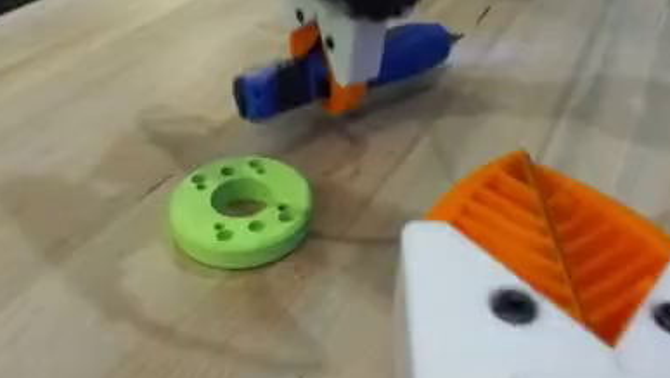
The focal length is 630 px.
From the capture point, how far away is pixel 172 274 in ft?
1.250

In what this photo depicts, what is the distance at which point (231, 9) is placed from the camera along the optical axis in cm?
66.8

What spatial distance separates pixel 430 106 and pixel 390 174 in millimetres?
98

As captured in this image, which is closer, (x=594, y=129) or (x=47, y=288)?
(x=47, y=288)

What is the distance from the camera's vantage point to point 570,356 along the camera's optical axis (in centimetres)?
10.3

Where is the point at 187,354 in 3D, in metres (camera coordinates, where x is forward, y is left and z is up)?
(0.339, 0.076, -0.085)

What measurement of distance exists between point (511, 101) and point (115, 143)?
0.323 m

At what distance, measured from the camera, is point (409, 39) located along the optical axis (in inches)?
20.75

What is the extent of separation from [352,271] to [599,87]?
1.038ft

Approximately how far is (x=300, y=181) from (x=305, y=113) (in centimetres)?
11.4

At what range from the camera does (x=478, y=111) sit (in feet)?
1.703

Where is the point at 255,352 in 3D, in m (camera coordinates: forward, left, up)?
(0.340, 0.041, -0.085)

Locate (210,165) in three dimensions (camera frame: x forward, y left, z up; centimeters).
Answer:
(42.8, 8.3, 1.6)

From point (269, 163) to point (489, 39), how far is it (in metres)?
0.307

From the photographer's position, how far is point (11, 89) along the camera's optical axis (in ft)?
1.768

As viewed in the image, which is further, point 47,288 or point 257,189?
point 257,189

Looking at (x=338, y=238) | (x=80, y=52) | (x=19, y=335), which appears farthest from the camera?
(x=80, y=52)

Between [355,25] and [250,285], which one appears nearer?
[250,285]

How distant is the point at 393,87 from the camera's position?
548mm

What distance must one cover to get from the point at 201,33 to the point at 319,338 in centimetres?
38.3

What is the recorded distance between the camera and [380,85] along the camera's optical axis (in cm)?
53.5

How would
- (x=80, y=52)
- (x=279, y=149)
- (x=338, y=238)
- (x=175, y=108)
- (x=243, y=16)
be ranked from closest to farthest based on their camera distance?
(x=338, y=238) < (x=279, y=149) < (x=175, y=108) < (x=80, y=52) < (x=243, y=16)

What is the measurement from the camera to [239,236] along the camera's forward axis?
14.85 inches
